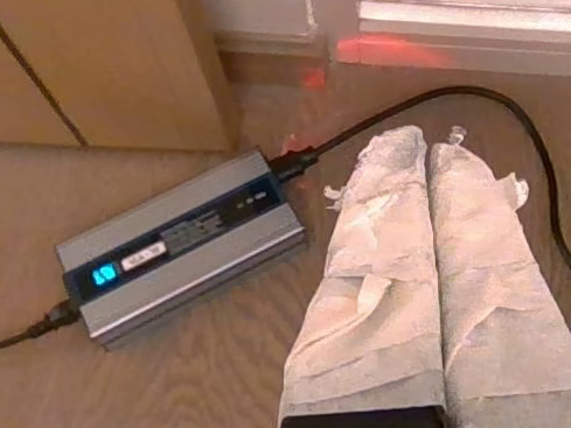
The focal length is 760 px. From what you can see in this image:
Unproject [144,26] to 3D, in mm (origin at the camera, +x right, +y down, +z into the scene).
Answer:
(-115, -155, 629)

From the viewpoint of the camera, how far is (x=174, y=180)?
84.5 centimetres

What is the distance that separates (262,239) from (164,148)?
0.565ft

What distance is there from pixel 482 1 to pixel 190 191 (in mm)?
372

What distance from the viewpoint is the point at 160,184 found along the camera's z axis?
2.772 feet

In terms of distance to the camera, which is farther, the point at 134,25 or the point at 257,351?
the point at 257,351

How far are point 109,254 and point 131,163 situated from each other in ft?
0.456

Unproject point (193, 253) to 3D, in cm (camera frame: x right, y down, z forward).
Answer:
(-8.9, 3.8, 75.0)

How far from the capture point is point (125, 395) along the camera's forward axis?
761 millimetres

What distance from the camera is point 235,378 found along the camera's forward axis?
752mm

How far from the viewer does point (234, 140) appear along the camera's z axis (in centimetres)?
82.6

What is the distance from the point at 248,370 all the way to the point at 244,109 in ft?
0.980

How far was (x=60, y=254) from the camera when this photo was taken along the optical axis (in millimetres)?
765

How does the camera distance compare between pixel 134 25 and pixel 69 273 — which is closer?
pixel 134 25

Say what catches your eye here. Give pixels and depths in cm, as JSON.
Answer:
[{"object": "silver box", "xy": [187, 264], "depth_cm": 74.7}]

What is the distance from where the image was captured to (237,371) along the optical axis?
0.755 metres

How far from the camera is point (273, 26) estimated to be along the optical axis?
0.817m

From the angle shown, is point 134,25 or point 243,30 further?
point 243,30
